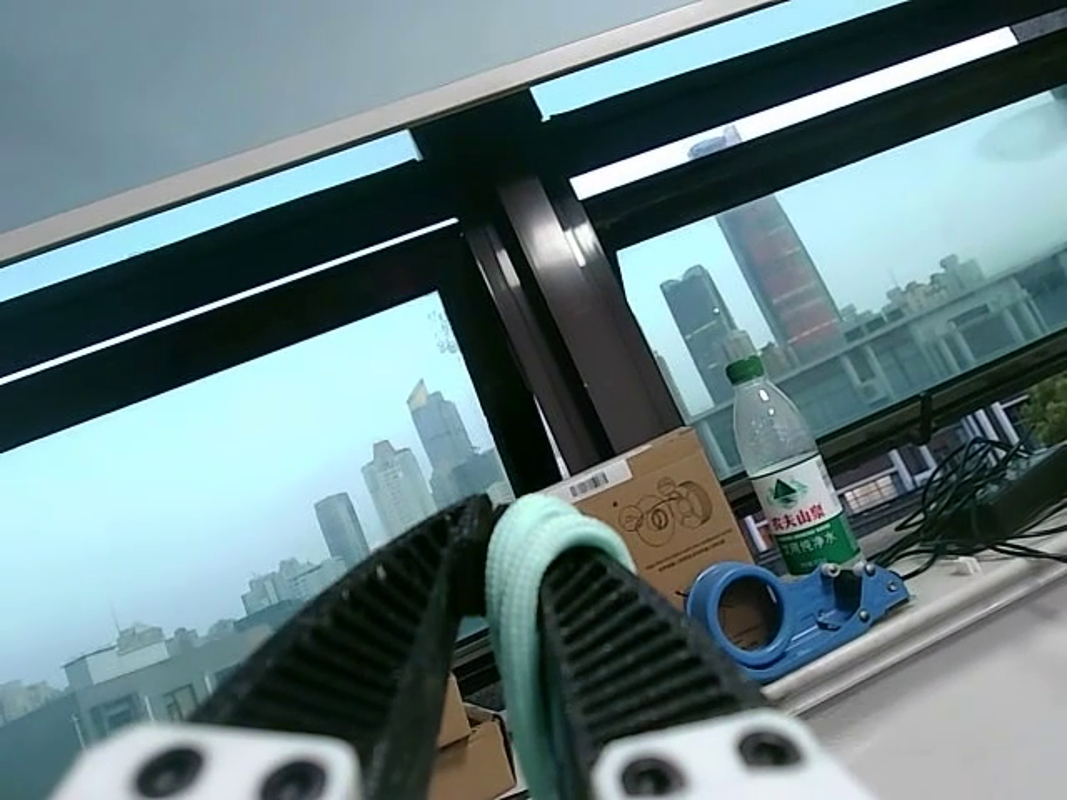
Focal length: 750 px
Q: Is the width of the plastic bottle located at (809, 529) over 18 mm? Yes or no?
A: yes
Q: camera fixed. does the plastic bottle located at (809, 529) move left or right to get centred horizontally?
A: left
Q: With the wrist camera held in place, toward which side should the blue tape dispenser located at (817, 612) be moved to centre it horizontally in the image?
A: left
